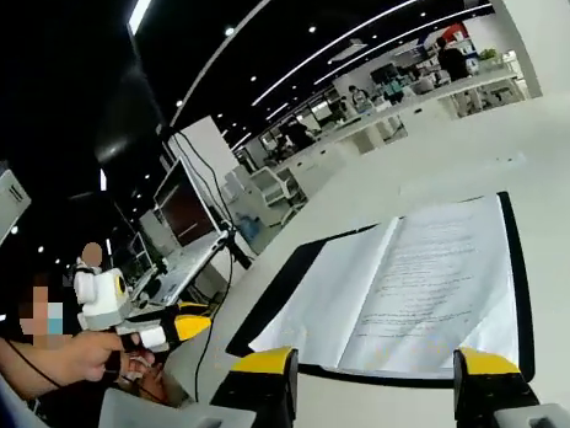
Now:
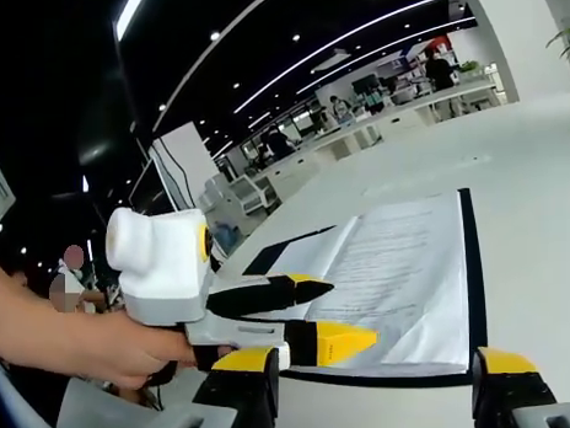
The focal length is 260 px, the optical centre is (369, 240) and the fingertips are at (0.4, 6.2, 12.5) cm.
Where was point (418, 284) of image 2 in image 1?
[470, 291]
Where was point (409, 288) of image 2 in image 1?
[462, 294]
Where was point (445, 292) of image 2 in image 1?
[496, 299]
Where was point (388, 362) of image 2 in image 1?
[449, 366]
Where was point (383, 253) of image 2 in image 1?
[431, 259]
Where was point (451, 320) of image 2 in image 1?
[504, 327]
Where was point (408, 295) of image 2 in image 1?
[462, 302]
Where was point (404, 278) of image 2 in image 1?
[456, 284]
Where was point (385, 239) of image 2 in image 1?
[430, 243]
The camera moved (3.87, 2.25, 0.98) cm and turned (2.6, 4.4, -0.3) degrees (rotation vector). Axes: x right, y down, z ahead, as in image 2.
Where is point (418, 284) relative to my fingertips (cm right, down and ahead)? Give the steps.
Same point in image 1: (470, 291)
Lens distortion: too large to triangulate
Depth by eye ~ 25.3 cm
Right of the camera ~ 4.9 cm
Down from the camera ~ 4.4 cm
From the fingertips = (right, down, depth) - fingertips = (4.9, 4.4, 25.3) - (0.4, 6.2, 12.5) = (4.5, -1.8, 12.8) cm
Between the fingers? no
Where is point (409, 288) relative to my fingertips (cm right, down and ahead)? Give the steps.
Same point in image 1: (462, 294)
Lens distortion: too large to triangulate
Depth by eye ~ 25.6 cm
Right of the camera ~ 4.1 cm
Down from the camera ~ 4.8 cm
From the fingertips = (right, down, depth) - fingertips = (4.1, 4.8, 25.6) - (0.4, 6.2, 12.5) = (3.7, -1.4, 13.1) cm
Between the fingers? no
